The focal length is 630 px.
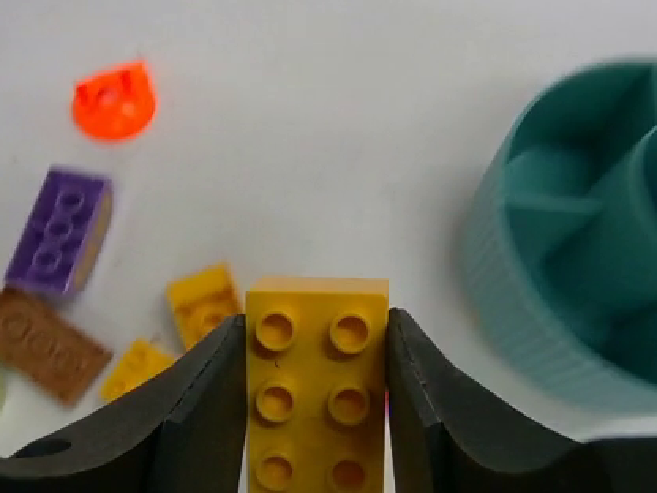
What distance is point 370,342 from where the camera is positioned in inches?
5.39

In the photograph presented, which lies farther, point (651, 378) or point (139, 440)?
point (651, 378)

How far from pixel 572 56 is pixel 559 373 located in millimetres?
228

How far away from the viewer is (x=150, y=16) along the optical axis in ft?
1.258

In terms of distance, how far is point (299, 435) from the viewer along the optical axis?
0.139m

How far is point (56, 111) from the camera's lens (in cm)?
35.8

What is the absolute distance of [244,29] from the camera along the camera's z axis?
1.257 ft

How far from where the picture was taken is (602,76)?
0.890 feet

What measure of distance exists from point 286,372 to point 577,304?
0.196m

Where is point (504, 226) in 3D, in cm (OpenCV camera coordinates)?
(6.8, -0.8, 24.0)

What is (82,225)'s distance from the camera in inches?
12.49

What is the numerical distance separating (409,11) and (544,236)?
0.197 meters

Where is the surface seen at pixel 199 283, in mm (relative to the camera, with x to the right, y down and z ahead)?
(-63, 18, 306)

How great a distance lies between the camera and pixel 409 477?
0.315 feet

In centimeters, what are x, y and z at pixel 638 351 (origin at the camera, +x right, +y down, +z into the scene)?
(13.3, 4.5, 26.4)

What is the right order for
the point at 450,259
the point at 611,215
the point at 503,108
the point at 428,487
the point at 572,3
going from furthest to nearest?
the point at 572,3 → the point at 503,108 → the point at 450,259 → the point at 611,215 → the point at 428,487

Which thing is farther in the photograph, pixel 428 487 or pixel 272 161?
pixel 272 161

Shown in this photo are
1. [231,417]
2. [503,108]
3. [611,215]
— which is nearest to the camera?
[231,417]

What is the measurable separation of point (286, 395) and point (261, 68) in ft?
0.901

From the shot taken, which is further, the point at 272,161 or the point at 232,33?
the point at 232,33

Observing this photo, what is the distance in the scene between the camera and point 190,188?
1.129ft

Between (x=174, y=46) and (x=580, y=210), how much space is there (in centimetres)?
25.6

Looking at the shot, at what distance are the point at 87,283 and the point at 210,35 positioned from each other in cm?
16.7
